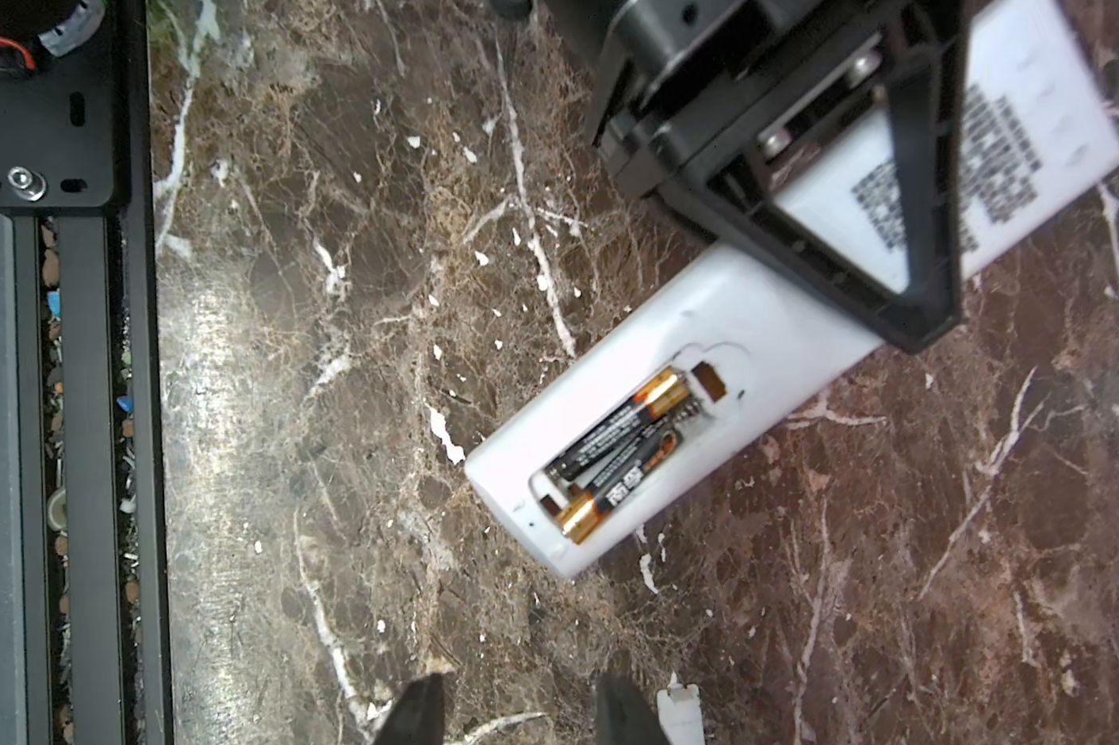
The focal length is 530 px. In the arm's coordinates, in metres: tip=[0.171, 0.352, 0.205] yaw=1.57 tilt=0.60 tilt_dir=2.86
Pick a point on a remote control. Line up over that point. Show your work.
Remote control: pixel (667, 406)
Where the gripper would land: (441, 547)
Gap right in the image ≈ 0.052 m
Gap up in the image ≈ 0.055 m
Image right, in the arm's axes = (cos(yaw), sin(yaw)) = (cos(1.57), sin(1.57)) = (0.001, 1.000)
Image up, in the arm's axes = (-sin(yaw), cos(yaw)) = (-1.000, 0.001)
Move = gap right × image right + gap up × image up = 0.052 × (0.001, 1.000) + 0.055 × (-1.000, 0.001) = (-0.055, 0.052) m
Goal = tip + move = (0.171, 0.352) + (-0.055, 0.052) = (0.116, 0.404) m
Distance to move = √((-0.055)² + 0.052²) = 0.076 m
Lined up already (within 0.02 m)? 0.076 ≥ 0.02, so no
